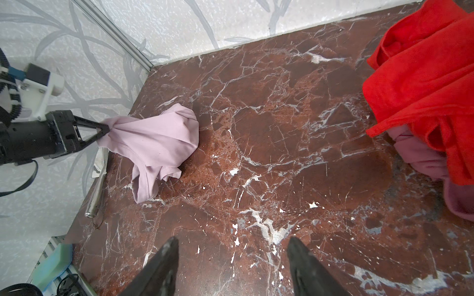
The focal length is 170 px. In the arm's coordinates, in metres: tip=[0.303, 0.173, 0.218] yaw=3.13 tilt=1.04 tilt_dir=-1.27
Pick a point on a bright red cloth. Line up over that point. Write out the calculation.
Bright red cloth: at (423, 77)
Where the gripper would land: (291, 245)
Offset right in the image ≈ 0.186 m
Offset up in the image ≈ 0.157 m
Image right, in the arm's axes = (cos(yaw), sin(yaw)) = (cos(3.13), sin(3.13)) = (-1.000, 0.012)
Image up, in the arm's axes = (-sin(yaw), cos(yaw)) = (-0.012, -1.000)
Move = offset right × image right + offset up × image up = 0.186 × (-1.000, 0.012) + 0.157 × (-0.012, -1.000) = (-0.188, -0.155) m
Goal = tip + move = (0.303, 0.173) + (-0.188, -0.155) = (0.115, 0.018) m
Distance to move = √((-0.188)² + (-0.155)²) = 0.244 m
Lined up before the move (within 0.02 m)? 0.244 ≥ 0.02, so no
